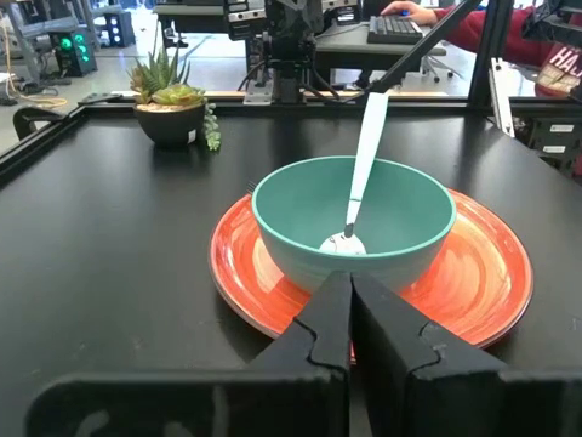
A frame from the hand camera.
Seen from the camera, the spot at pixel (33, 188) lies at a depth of 48.9cm.
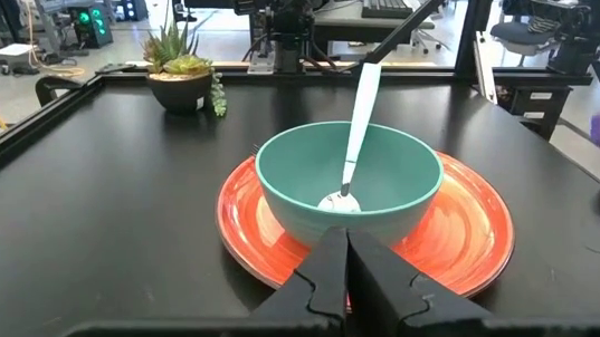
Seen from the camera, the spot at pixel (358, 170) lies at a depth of 35.9cm.
